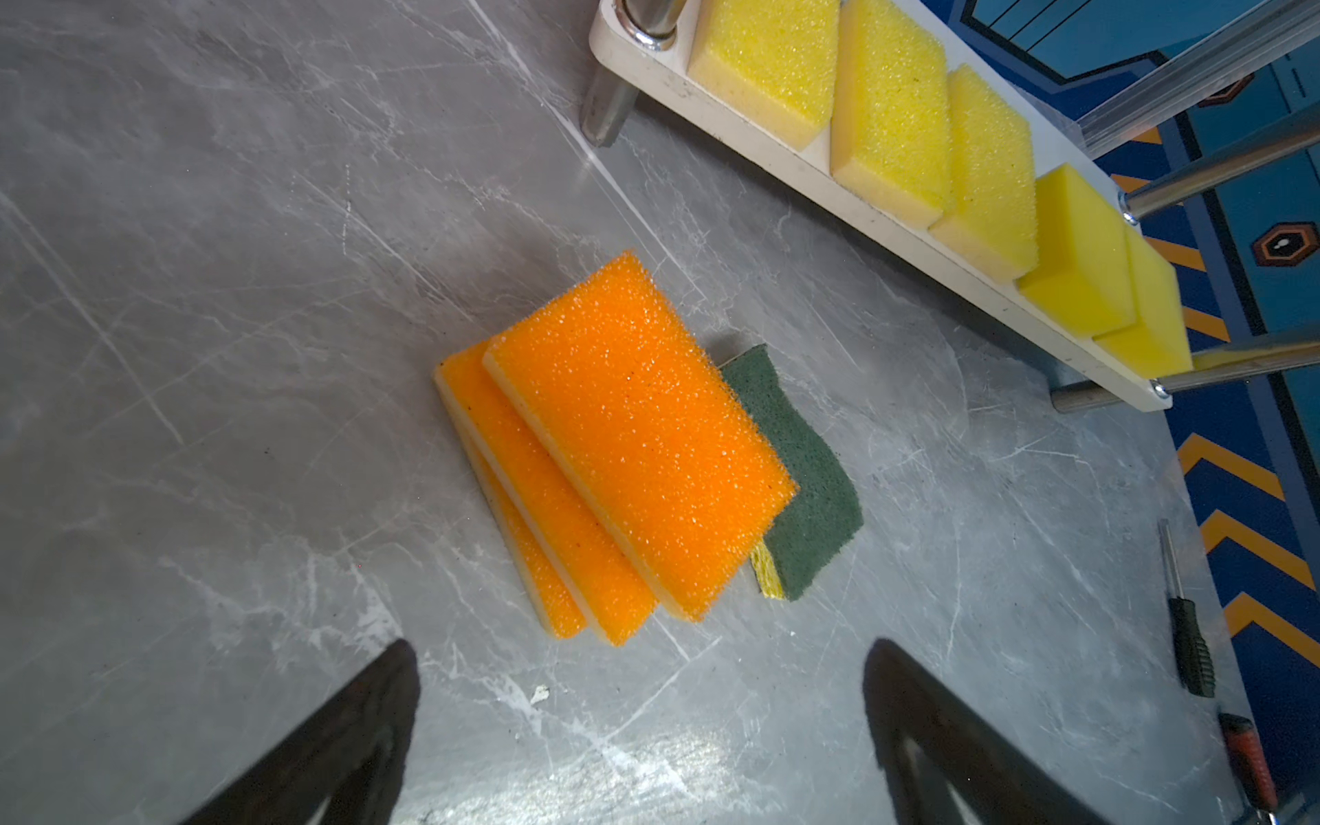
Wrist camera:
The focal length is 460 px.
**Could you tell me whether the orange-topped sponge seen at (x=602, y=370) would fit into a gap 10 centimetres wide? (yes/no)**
Yes

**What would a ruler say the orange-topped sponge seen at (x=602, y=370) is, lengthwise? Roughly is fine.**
~11 centimetres

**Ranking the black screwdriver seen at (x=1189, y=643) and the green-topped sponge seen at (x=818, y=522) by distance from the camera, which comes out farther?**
The black screwdriver

